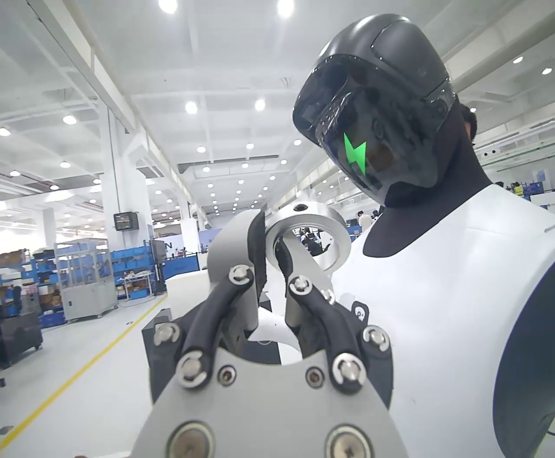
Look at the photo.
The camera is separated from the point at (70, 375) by 2.31 metres.
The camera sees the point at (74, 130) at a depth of 4.68 metres.
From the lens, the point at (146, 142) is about 5.22 metres away.
